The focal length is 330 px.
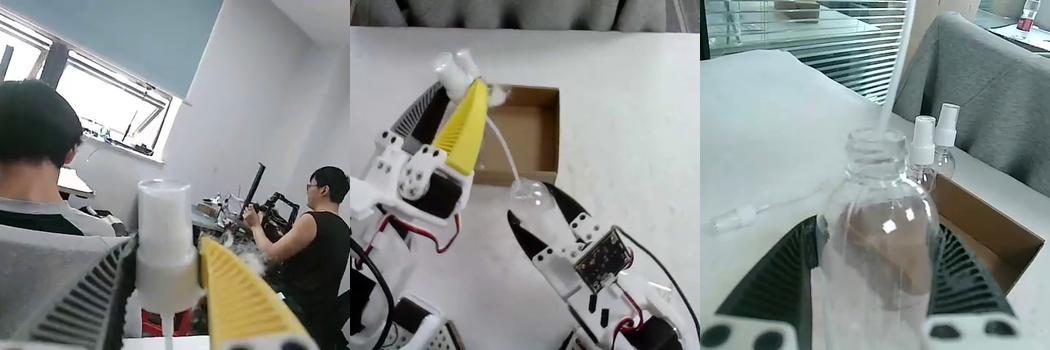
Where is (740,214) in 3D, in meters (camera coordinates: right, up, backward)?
(-0.144, -0.043, -0.356)

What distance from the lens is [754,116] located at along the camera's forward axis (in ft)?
1.72

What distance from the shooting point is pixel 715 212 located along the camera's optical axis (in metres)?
0.36

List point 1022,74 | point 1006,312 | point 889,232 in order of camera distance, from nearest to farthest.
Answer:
1. point 1006,312
2. point 889,232
3. point 1022,74

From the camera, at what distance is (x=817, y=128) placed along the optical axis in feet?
1.76

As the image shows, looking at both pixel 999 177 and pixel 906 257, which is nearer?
pixel 906 257

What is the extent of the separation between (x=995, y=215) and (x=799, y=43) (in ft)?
2.91

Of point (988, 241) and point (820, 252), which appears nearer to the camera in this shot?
point (820, 252)

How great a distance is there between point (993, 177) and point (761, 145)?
0.38 meters

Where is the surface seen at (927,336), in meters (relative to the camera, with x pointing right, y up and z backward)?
(0.011, -0.035, -0.072)

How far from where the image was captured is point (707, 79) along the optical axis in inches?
23.00

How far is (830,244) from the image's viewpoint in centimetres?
11.8

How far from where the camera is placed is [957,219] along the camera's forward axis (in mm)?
427

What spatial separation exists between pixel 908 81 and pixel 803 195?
35.9cm

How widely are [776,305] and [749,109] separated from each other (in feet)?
1.65

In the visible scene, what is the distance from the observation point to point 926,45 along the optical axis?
596mm

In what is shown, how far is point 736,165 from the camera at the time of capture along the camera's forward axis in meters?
0.42

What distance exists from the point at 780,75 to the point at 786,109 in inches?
5.01

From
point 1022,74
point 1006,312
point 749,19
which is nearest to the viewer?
point 1006,312

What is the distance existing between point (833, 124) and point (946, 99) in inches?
8.63

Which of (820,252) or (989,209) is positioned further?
(989,209)

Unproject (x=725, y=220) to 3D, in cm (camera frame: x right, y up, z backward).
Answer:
(-15.5, -4.7, -34.5)

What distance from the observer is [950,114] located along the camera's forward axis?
346mm
